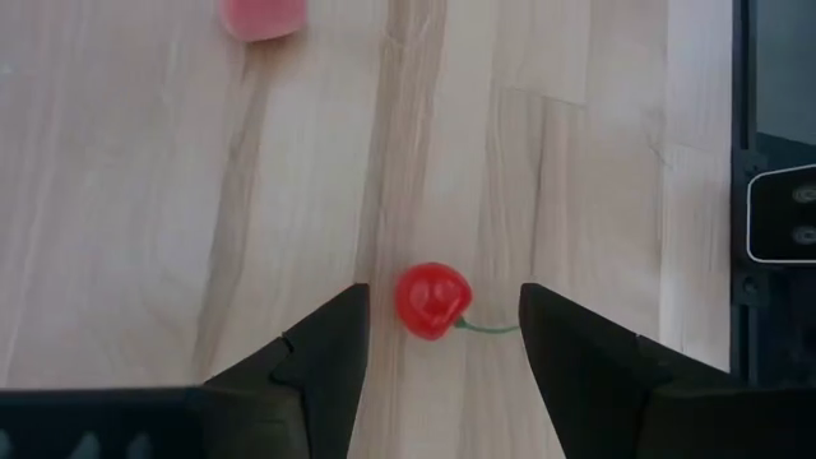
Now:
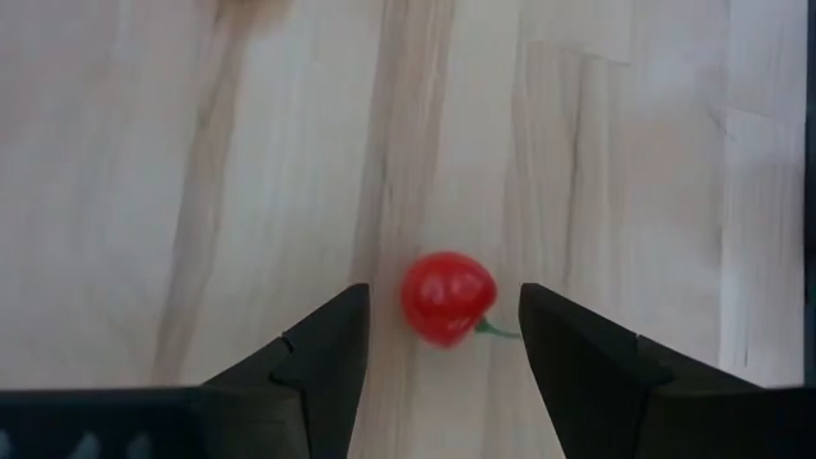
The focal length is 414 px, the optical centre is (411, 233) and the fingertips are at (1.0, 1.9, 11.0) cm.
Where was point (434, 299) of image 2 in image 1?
[421, 301]
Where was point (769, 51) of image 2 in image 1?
[700, 93]
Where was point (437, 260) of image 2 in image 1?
[424, 269]
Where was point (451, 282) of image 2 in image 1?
[435, 287]
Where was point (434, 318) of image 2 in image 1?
[421, 315]
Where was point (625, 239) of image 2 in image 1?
[580, 251]
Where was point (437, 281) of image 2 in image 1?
[424, 286]
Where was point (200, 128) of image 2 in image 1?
[232, 161]
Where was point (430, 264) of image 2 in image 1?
[418, 272]
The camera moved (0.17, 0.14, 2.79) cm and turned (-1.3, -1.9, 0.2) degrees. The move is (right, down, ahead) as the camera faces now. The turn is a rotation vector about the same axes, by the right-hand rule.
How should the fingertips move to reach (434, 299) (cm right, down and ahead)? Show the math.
Same point in image 1: (421, 301)
Lens distortion: small, but the shift is too small to rely on once the turn is undone
Estimated depth ≈ 10.9 cm
Right of the camera = (x − centre x) × depth ÷ focal length = (434 − 411) × 10.9 ÷ 414 = 0.6 cm
Down from the camera = (y − centre y) × depth ÷ focal length = (299 − 233) × 10.9 ÷ 414 = 1.7 cm
From the fingertips = (right, down, depth) − fingertips = (0.6, 1.7, 10.9) − (1.0, 1.9, 11.0) = (-0.4, -0.2, -0.1) cm
Between the fingers? yes
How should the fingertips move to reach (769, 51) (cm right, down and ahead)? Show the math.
Same point in image 1: (700, 93)
Lens distortion: small
With the camera's turn undone = (700, 93) rotated by (1.3, 1.9, -0.2) degrees = (723, 78)
Shift in x = 723 − 769 = -46 px
Pixels from centre = 723 − 411 = 312 px
Depth = (focal length × move right − pixels from centre × move ahead) ÷ shift = (414 × 0.17 − 312 × 2.79) ÷ (-46) = (70.38 − 870.48) ÷ (-46) = -800.1 ÷ (-46) = 17.4 cm
Right of the camera ≈ 15.2 cm
Down from the camera ≈ -7.7 cm
From the fingertips = (right, down, depth) − fingertips = (15.2, -7.7, 17.4) − (1.0, 1.9, 11.0) = (14.2, -9.6, 6.4) cm
Between the fingers? no
